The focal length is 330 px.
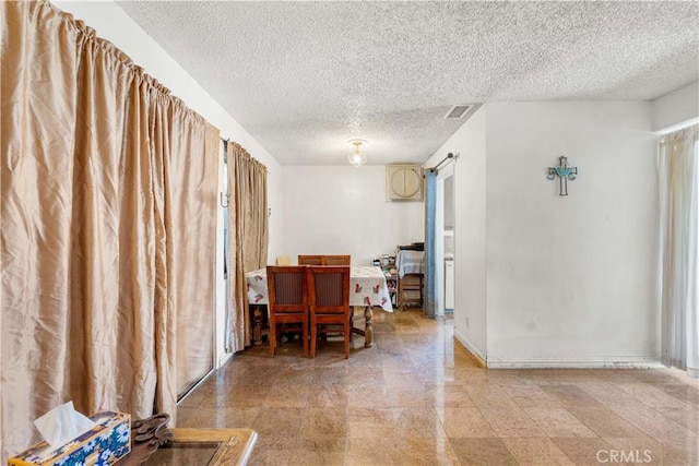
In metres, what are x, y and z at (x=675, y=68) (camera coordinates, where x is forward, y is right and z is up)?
(2.42, 2.39, 1.21)

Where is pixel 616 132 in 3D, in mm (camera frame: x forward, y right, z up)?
(3037, 2456, 924)

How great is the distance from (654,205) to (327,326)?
11.2 feet

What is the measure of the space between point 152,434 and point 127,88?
1620 millimetres

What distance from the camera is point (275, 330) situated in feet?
11.0

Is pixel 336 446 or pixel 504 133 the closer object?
pixel 336 446

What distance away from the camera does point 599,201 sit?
303 centimetres

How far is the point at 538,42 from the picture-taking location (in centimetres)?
207

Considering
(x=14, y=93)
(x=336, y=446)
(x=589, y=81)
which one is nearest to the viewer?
(x=14, y=93)

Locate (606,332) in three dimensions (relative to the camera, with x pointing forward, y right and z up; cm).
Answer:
(303, 236, -91)

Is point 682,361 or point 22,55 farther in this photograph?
point 682,361

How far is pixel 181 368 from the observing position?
2.38 m

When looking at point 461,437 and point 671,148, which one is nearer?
point 461,437

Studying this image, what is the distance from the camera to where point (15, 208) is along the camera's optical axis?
3.67 feet

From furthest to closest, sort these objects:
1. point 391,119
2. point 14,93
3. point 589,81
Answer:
point 391,119
point 589,81
point 14,93

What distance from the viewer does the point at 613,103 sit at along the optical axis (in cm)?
304

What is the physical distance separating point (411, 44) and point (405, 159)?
3.41 meters

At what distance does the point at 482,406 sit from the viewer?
7.59ft

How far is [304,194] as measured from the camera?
230 inches

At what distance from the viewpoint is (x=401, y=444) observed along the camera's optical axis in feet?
6.16

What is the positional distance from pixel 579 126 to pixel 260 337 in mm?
3838

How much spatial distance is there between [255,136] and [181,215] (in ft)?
6.91

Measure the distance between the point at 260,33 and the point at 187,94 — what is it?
34.0 inches
